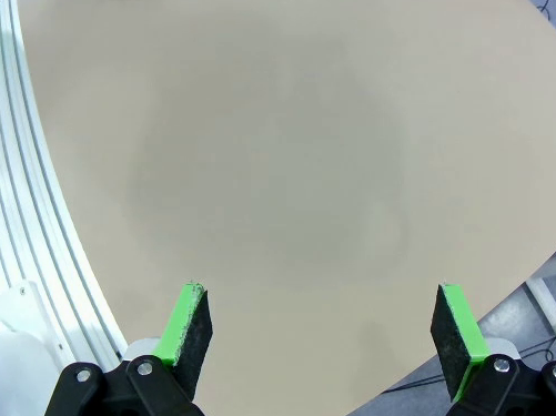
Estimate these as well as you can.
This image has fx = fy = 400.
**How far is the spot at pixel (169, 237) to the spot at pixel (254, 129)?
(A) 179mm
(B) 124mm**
(B) 124mm

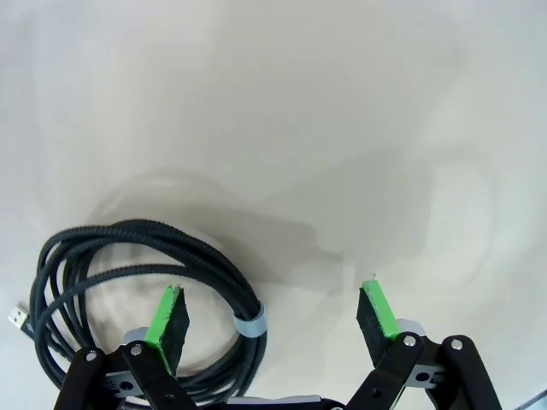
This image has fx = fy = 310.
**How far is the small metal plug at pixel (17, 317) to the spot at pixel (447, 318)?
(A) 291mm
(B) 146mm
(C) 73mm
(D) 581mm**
(A) 291mm

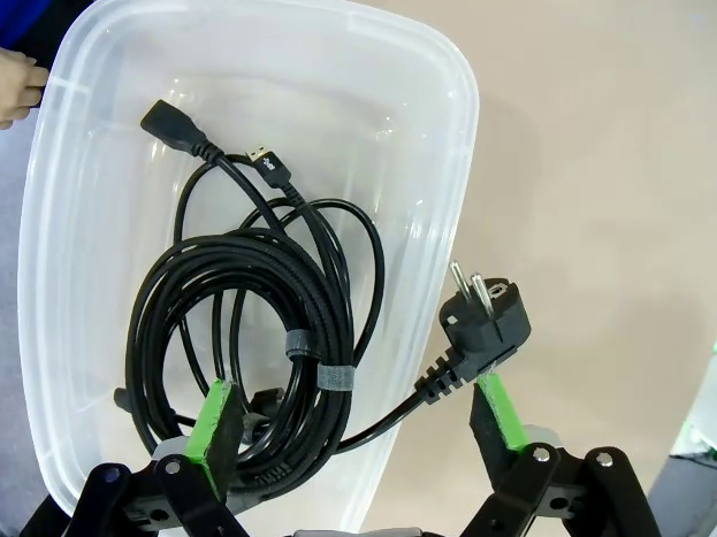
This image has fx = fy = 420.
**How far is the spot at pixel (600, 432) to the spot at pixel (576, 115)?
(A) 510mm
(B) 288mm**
(B) 288mm

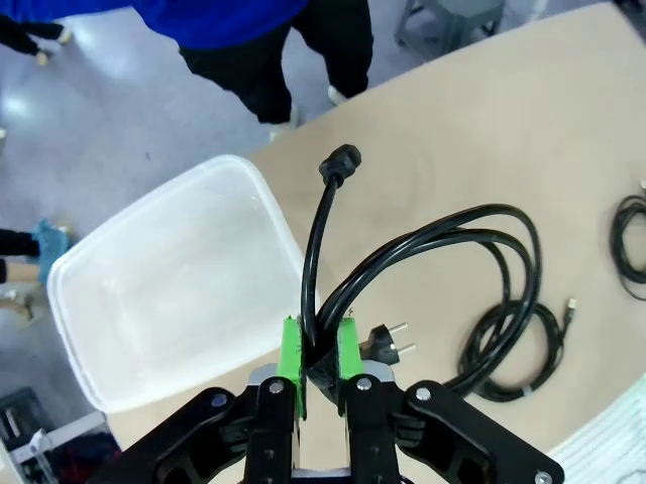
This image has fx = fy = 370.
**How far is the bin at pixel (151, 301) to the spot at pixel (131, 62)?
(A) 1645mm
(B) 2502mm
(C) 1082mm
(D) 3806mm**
(A) 1645mm

